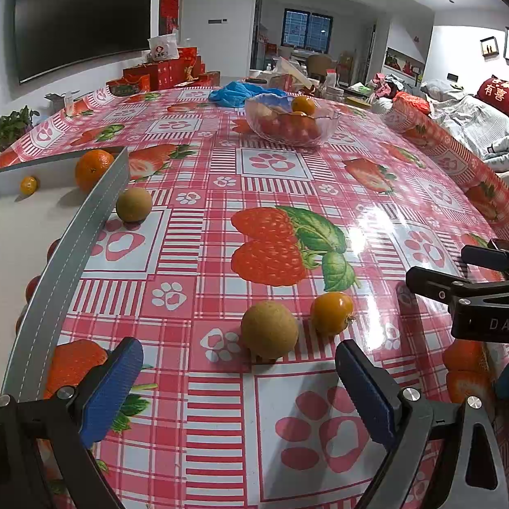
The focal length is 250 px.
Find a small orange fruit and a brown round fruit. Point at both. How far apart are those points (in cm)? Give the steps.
Small orange fruit: pixel (332, 313), depth ≈ 11.6 cm
Brown round fruit: pixel (269, 331), depth ≈ 10.6 cm
Difference in the image plane ≈ 3.3 cm
Depth difference = 11.6 − 10.6 = 1.0 cm
Distance = √(difference in the image plane² + depth difference²) = √(3.3² + 1.0²) = 3.4 cm
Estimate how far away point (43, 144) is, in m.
0.29
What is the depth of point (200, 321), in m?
0.13
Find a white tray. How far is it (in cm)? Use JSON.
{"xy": [85, 245], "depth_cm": 14.5}
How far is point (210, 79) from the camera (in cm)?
225.2
